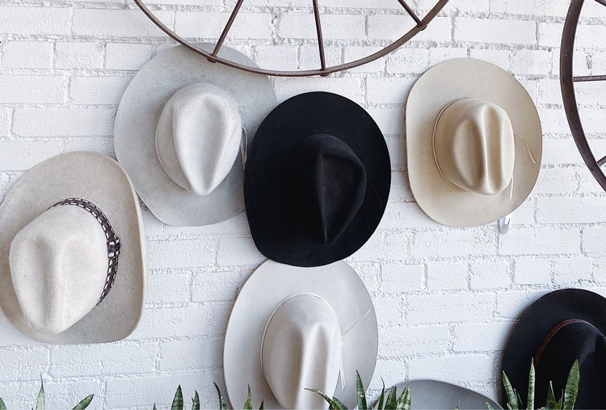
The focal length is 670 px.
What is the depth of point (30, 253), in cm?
116.2
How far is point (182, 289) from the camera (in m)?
1.411
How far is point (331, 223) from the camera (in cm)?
127.0
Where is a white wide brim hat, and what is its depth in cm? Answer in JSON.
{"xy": [146, 122], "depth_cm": 134.6}
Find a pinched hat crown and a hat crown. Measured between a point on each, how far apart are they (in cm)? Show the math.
Pinched hat crown: pixel (199, 137), depth ≈ 125.4 cm
Hat crown: pixel (59, 268), depth ≈ 115.3 cm
Offset in the image plane ≈ 32.5 cm
Depth offset = 125.4 - 115.3 = 10.1 cm
Straight-line distance = √(offset in the image plane² + depth offset²) = √(32.5² + 10.1²) = 34.0 cm
